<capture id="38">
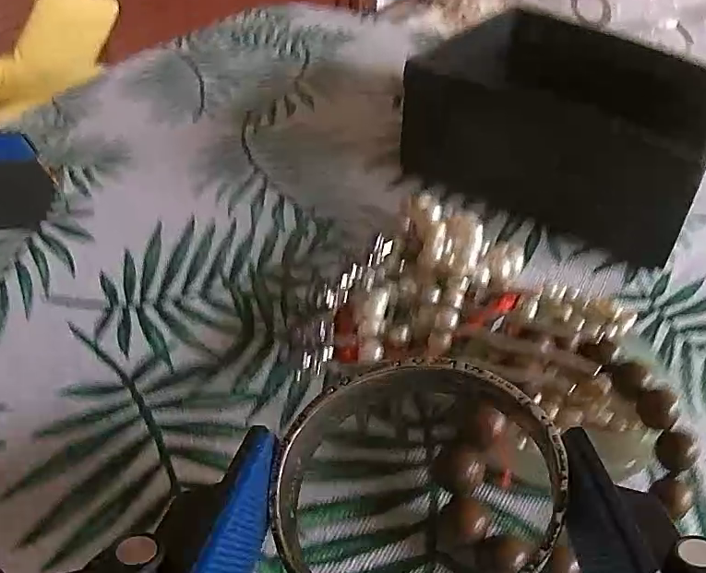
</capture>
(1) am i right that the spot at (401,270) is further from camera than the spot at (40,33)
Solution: nope
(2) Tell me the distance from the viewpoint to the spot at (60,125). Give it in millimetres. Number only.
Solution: 315
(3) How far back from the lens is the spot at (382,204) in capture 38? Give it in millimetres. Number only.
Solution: 243
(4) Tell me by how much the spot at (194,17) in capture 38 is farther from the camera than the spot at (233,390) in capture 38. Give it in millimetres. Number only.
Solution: 807
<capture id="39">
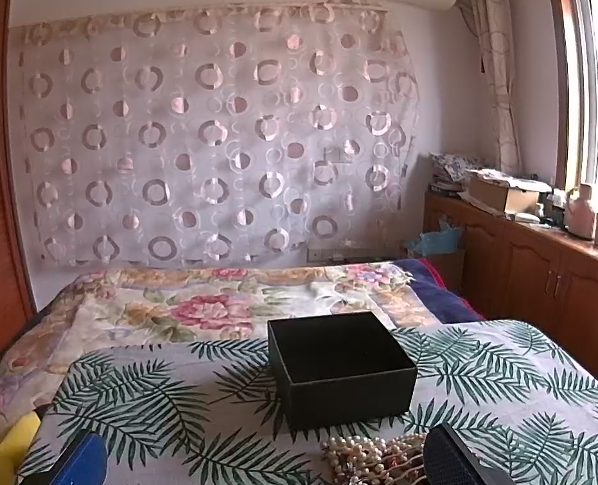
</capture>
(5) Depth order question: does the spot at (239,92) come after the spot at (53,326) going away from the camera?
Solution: yep
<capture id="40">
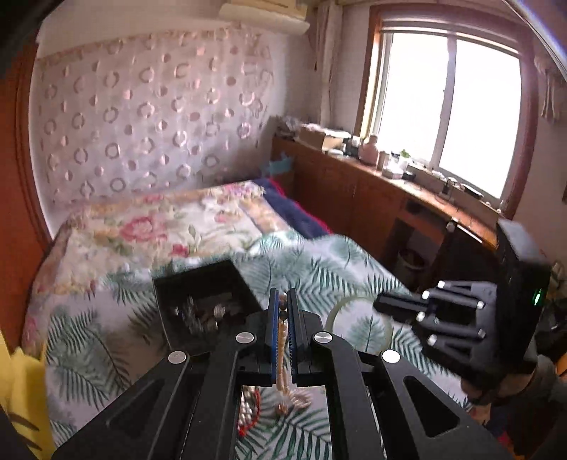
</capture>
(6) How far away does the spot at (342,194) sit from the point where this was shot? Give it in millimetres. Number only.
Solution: 1575
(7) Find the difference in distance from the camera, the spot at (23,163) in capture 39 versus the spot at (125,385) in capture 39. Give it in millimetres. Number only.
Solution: 1425
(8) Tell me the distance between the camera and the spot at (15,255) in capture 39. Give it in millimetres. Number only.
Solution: 1098
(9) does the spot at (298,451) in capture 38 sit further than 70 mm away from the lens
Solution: yep
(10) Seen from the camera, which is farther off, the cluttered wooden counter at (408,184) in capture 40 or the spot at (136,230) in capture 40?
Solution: cluttered wooden counter at (408,184) in capture 40
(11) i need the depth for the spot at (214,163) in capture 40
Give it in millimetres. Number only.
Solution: 1941
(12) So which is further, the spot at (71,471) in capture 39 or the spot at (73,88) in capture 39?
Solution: spot at (73,88) in capture 39
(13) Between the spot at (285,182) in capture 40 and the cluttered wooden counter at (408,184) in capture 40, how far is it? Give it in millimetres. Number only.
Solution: 1068
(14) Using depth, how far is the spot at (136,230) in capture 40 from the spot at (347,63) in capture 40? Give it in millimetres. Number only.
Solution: 2223
